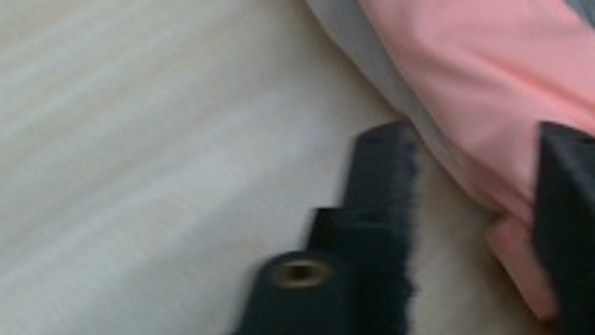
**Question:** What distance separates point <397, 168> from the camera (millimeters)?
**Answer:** 90 mm

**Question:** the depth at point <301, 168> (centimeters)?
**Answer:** 16 cm

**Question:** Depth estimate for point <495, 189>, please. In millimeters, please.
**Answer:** 124 mm

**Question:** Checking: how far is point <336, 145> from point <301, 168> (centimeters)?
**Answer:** 1 cm

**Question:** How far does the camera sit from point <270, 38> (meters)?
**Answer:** 0.17 m

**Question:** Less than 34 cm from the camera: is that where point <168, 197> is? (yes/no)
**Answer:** yes

